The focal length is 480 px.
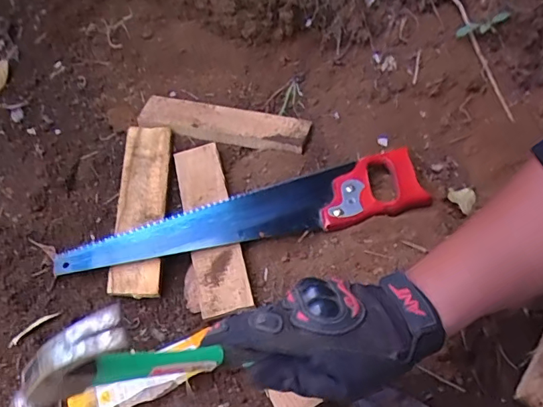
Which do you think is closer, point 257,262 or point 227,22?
point 257,262

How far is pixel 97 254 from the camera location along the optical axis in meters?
0.576

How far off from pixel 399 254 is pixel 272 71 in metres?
0.348

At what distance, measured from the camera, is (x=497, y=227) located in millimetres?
414

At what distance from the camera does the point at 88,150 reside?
27.69 inches

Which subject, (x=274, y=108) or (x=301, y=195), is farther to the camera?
(x=274, y=108)

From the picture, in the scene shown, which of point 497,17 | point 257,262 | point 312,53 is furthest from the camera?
point 312,53

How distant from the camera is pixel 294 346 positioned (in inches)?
13.47

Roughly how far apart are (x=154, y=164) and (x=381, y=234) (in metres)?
0.314

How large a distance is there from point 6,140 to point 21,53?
0.220 meters

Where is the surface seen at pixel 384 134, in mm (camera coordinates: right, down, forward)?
(155, -95, 672)

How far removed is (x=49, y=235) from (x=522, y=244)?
0.556 metres

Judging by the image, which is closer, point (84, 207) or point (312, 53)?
point (84, 207)

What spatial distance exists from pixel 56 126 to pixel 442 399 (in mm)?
648

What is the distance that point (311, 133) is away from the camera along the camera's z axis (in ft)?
2.229

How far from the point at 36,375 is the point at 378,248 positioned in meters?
0.400

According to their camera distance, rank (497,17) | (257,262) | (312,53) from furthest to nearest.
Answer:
(312,53), (497,17), (257,262)

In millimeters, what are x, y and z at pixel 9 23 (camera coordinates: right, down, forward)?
(-503, -347, 887)

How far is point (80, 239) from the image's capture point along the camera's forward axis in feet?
2.045

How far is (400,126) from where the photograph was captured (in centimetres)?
67.4

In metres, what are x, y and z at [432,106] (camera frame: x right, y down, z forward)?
(0.217, -0.131, 0.670)

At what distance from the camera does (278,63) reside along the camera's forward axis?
2.427 ft

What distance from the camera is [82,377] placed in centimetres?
26.4
